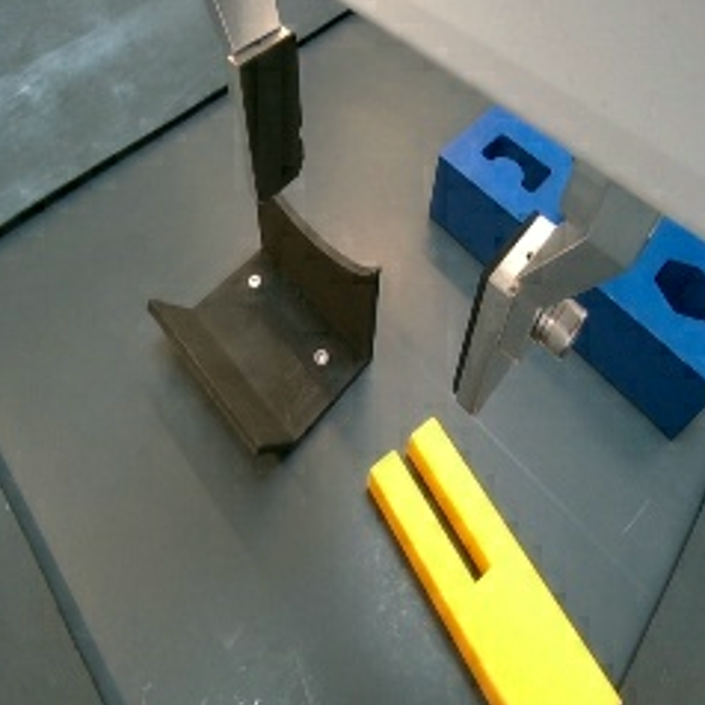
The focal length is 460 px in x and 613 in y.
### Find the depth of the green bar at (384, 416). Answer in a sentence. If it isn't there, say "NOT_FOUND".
NOT_FOUND

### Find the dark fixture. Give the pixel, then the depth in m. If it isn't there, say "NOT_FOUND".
(271, 339), 0.341 meters

